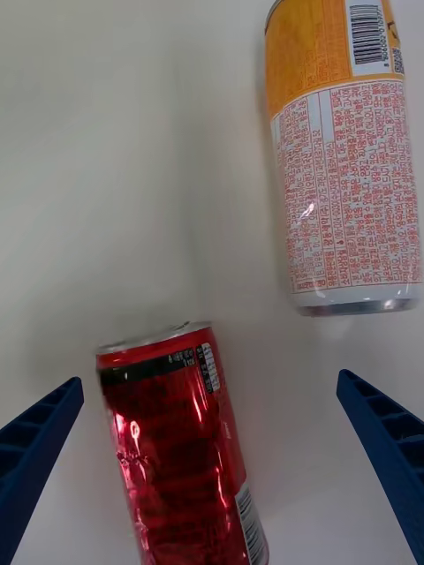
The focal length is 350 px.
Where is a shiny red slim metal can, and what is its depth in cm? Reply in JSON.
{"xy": [181, 450], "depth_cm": 12.4}
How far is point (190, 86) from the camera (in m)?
0.185
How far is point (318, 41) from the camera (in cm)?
13.2
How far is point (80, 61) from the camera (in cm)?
18.8
